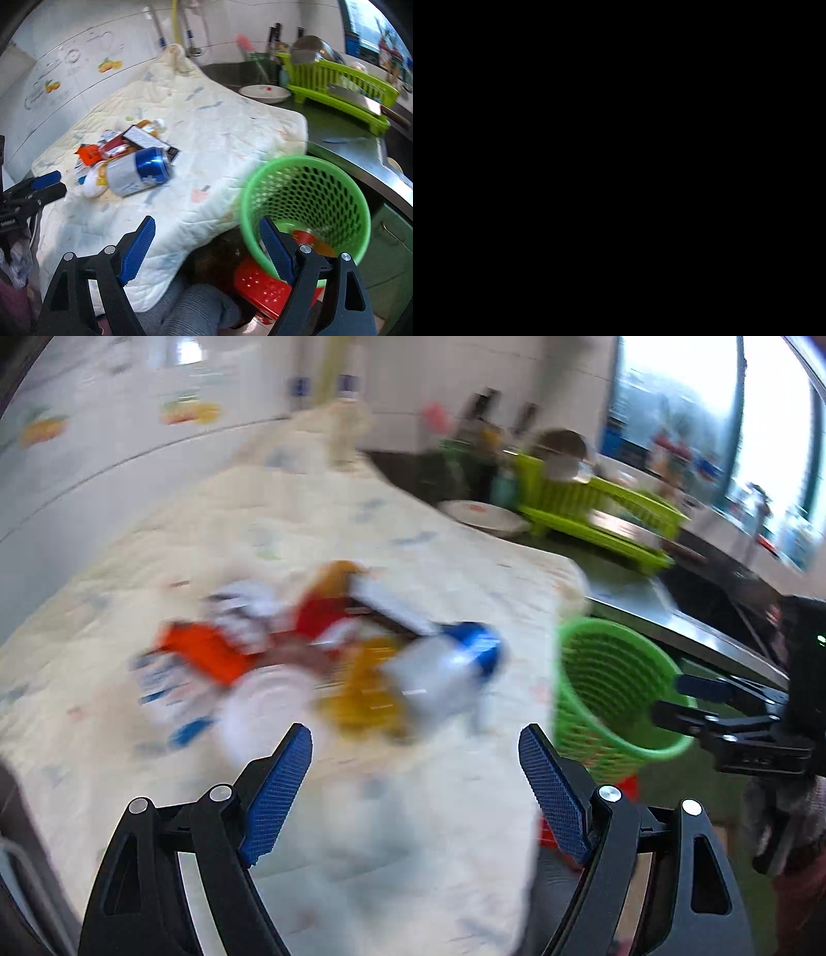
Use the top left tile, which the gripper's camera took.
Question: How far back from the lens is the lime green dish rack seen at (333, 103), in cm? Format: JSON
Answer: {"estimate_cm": 32.6}

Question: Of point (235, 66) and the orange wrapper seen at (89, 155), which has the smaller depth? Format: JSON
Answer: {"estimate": "orange wrapper seen at (89, 155)"}

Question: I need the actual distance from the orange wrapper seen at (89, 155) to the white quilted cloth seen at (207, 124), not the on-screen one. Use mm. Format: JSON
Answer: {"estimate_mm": 313}

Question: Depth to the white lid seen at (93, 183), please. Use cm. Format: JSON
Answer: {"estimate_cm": 31.4}

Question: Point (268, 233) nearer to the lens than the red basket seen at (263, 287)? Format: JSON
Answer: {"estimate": true}

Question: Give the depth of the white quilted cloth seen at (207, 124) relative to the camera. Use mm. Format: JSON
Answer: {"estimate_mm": 398}

